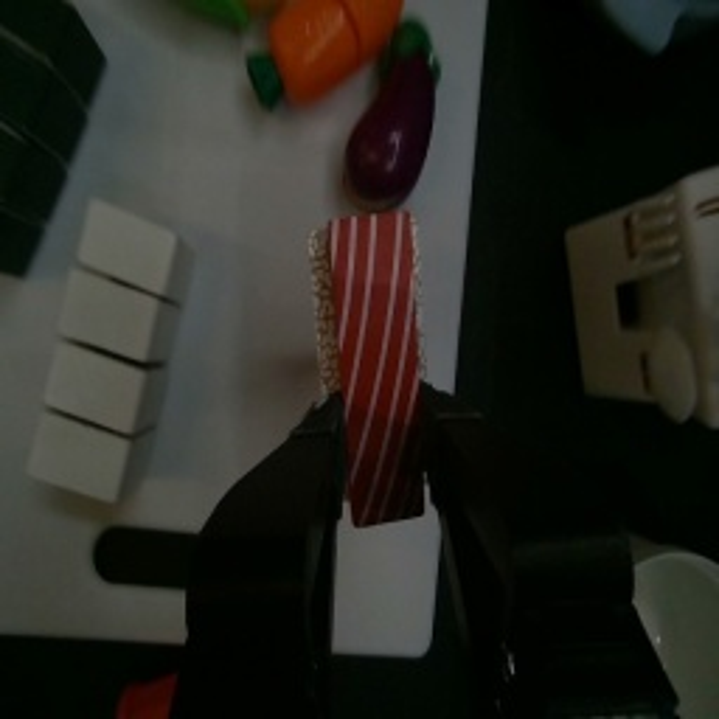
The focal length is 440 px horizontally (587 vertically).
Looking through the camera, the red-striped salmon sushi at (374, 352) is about 4.8 inches away.
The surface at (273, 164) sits 9.2 inches from the camera.
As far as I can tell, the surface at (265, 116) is 9.1 inches from the camera.
